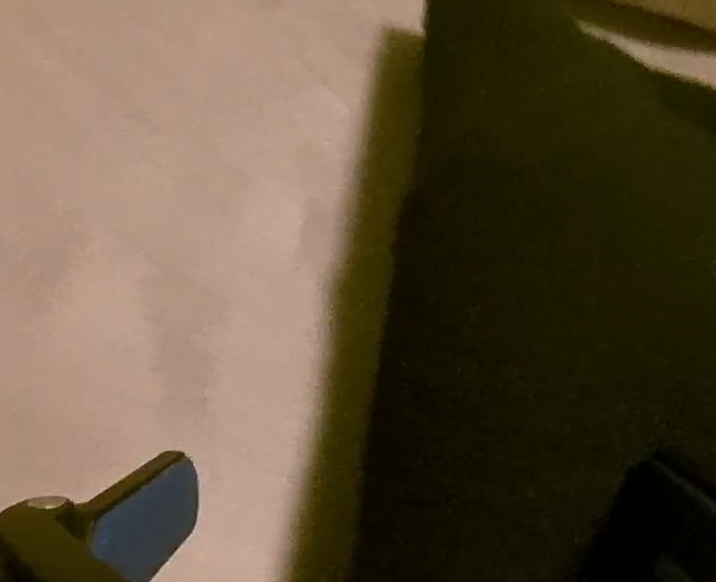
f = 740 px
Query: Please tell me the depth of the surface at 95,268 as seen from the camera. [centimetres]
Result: Roughly 21.2 centimetres from the viewpoint.
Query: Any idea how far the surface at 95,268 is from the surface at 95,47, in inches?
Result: It comes to 3.5 inches.
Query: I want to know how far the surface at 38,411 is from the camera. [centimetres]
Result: Its depth is about 19.1 centimetres.
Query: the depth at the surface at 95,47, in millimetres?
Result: The surface at 95,47 sits about 244 millimetres away.
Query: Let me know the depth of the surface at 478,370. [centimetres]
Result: 16.3 centimetres from the camera.
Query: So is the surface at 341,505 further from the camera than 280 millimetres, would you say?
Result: No.
